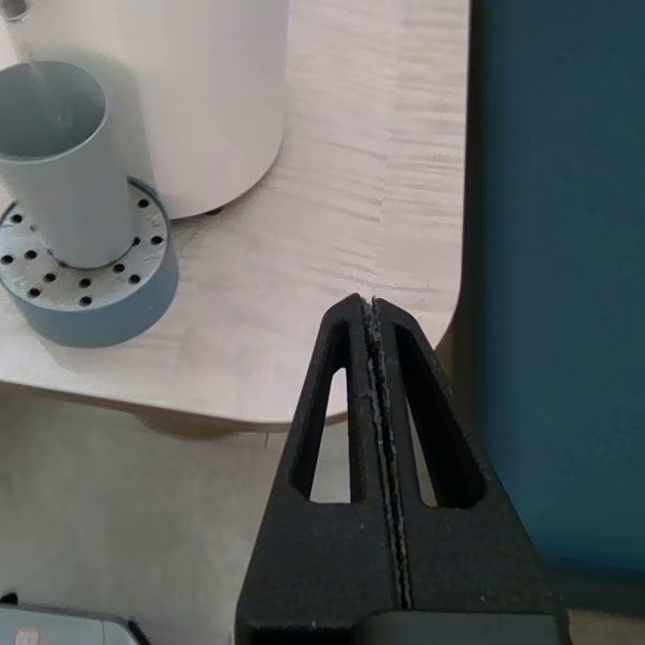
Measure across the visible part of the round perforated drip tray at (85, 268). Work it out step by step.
Real size ≈ 11.1 cm
Edge pixels: (3, 286), (171, 251)
Size in the image = sqrt((171 - 3)^2 + (286 - 251)^2) = 172 px
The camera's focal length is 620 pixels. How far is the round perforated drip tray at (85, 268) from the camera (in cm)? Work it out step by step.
Depth = focal length * real size / size in the image = 620 * 11.1 / 172 = 40.0 cm
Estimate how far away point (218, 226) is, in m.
0.492
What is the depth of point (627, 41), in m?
1.093
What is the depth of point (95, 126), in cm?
35.5
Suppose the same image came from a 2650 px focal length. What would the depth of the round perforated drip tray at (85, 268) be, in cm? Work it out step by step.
Depth = focal length * real size / size in the image = 2650 * 11.1 / 172 = 171.0 cm
